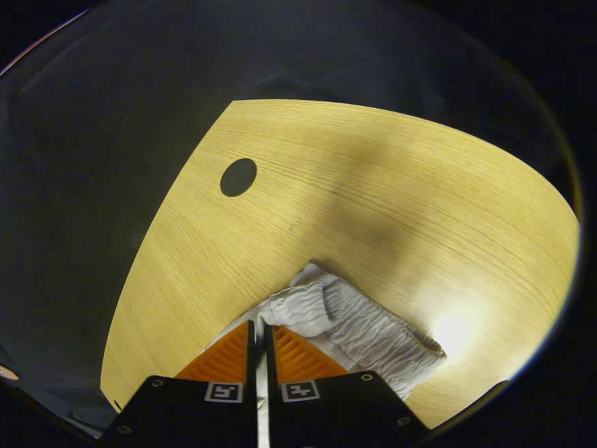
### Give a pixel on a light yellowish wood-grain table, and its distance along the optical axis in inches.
[373, 184], 7.3 in

